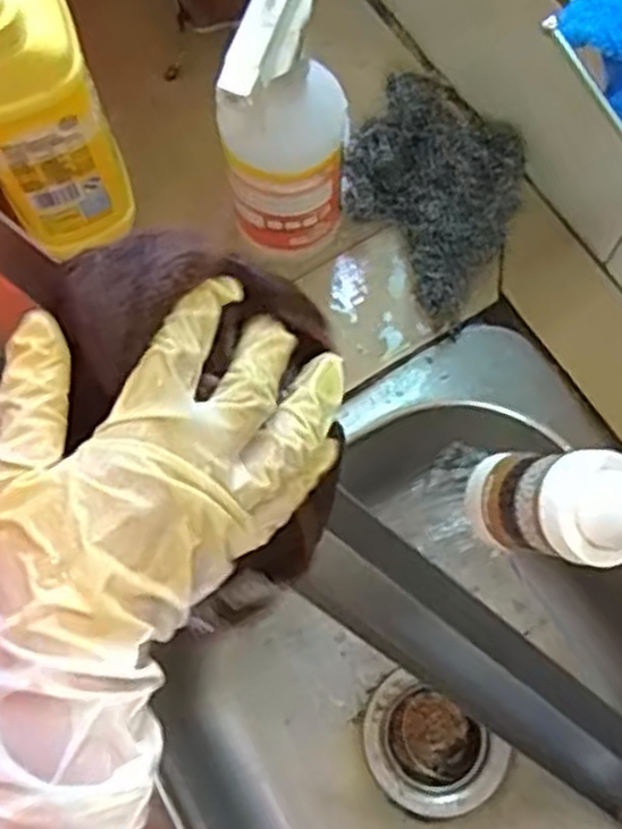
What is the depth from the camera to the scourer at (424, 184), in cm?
58.3
